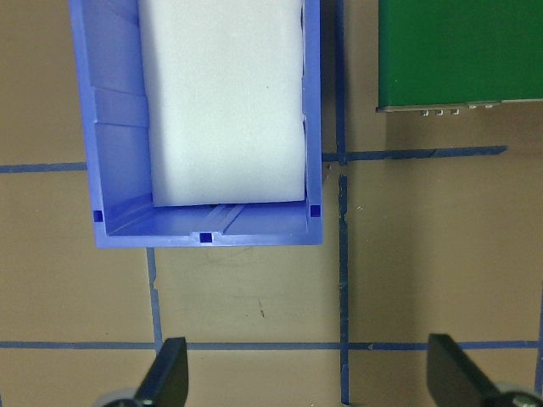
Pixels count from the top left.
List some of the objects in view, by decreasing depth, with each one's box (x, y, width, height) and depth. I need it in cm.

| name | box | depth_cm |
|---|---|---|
| white foam sheet | [139, 0, 166, 206] | 41.8 |
| green box | [378, 0, 165, 112] | 36.4 |
| blue plastic bin | [70, 0, 252, 248] | 35.7 |

